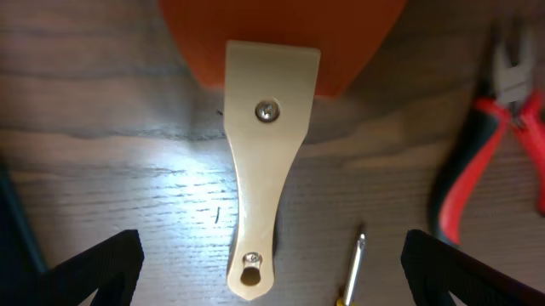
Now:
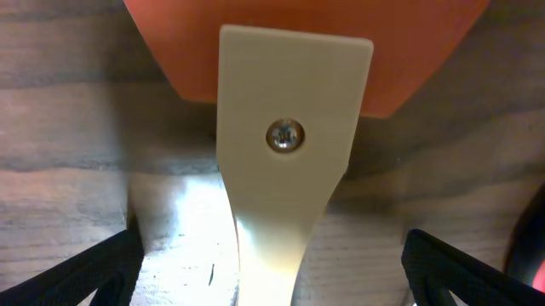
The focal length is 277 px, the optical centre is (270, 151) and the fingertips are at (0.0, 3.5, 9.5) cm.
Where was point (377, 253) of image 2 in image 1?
[336, 198]
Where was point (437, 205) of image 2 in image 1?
[377, 162]
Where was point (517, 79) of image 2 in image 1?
[425, 74]
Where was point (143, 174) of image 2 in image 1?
[170, 140]
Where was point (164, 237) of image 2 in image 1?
[183, 187]
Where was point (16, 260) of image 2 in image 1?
[77, 204]
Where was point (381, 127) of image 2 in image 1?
[332, 107]
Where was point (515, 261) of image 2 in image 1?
[433, 204]
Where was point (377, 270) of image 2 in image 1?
[336, 212]
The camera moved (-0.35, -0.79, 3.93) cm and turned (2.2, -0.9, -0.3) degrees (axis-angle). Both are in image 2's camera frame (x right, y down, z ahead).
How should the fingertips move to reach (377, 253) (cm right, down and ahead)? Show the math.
Match in image 1: (336, 198)
Lens distortion: small
Without the rotation = (336, 198) rotated by (-2.2, 0.9, 0.3) degrees = (341, 210)
Parallax in y = 210 − 253 = -43 px
Pixels from centre = 210 − 151 = 59 px
Depth = (focal length × move down − pixels from centre × move ahead) ÷ parallax = (277 × (-0.79) − 59 × 3.93) ÷ (-43) = (-218.83 − 231.87) ÷ (-43) = -450.7 ÷ (-43) = 10.5 cm
Right of the camera = (x − centre x) × depth ÷ focal length = (377 − 270) × 10.5 ÷ 277 = 4.1 cm
Down from the camera = (y − centre y) × depth ÷ focal length = (253 − 151) × 10.5 ÷ 277 = 3.9 cm
From the fingertips = (right, down, depth) − fingertips = (4.1, 3.9, 10.5) − (0.0, 3.5, 9.5) = (4.1, 0.4, 1.0) cm
Between the fingers? maybe
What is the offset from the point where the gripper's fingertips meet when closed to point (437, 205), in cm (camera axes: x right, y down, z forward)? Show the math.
Match in image 1: (377, 162)
Lens distortion: small
Without the rotation = (377, 162) rotated by (-2.2, 0.9, 0.3) degrees = (382, 173)
Parallax in x = 382 − 437 = -55 px
Pixels from centre = 382 − 270 = 112 px
Depth = (focal length × move right − pixels from centre × move ahead) ÷ parallax = (277 × (-0.35) − 112 × 3.93) ÷ (-55) = (-96.95 − 440.16) ÷ (-55) = -537.11 ÷ (-55) = 9.8 cm
Right of the camera = (x − centre x) × depth ÷ focal length = (437 − 270) × 9.8 ÷ 277 = 5.9 cm
Down from the camera = (y − centre y) × depth ÷ focal length = (205 − 151) × 9.8 ÷ 277 = 1.9 cm
From the fingertips = (right, down, depth) − fingertips = (5.9, 1.9, 9.8) − (0.0, 3.5, 9.5) = (5.9, -1.6, 0.3) cm
Between the fingers? no
